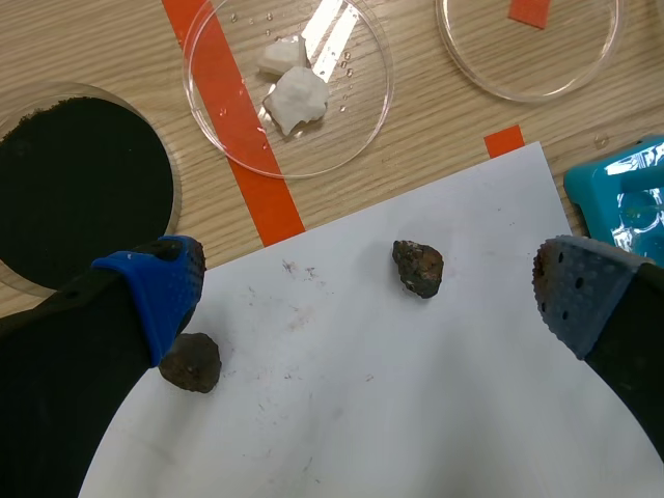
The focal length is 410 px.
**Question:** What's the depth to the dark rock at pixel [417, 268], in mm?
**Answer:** 173 mm

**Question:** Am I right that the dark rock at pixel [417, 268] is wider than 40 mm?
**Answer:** no

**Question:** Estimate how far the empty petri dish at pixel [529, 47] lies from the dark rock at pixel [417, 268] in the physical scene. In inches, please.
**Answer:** 5.0 in

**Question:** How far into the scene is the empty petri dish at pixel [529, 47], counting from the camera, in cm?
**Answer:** 19.9 cm

